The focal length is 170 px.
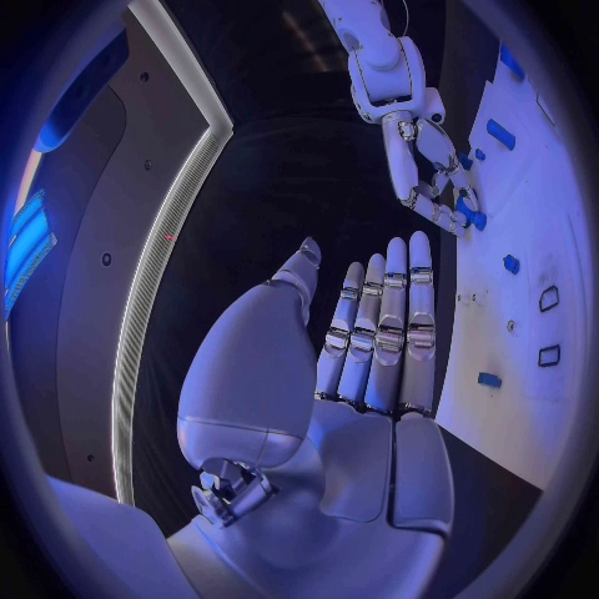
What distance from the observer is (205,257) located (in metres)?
0.913

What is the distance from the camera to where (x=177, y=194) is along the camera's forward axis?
1003 millimetres

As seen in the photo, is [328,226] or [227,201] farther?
[227,201]

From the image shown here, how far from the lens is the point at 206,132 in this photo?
1034 millimetres

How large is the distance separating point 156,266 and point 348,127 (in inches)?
60.67

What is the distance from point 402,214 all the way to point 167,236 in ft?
4.958

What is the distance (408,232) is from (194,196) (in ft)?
4.850

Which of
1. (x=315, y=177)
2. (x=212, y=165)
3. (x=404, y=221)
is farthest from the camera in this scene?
(x=212, y=165)

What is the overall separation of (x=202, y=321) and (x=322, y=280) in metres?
0.648

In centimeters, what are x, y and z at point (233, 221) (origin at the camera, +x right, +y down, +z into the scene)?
(-39.8, -37.1, 90.4)

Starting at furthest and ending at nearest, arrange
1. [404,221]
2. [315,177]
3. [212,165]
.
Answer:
[212,165], [315,177], [404,221]

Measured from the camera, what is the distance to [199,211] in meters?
1.054

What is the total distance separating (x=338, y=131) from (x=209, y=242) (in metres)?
0.978

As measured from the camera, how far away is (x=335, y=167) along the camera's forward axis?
782mm

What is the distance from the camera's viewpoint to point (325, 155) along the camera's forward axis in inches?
32.36

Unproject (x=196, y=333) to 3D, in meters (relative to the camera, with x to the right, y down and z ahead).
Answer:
(-0.573, 0.142, 0.812)

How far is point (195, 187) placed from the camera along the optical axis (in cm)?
109.9

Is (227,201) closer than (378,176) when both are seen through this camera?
No

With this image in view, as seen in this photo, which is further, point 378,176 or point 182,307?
point 182,307

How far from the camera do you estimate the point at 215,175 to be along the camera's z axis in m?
1.107

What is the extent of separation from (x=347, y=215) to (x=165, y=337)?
1.218m

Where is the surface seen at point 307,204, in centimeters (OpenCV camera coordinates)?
(2.6, -37.9, 77.9)

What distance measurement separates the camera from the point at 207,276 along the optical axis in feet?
2.864
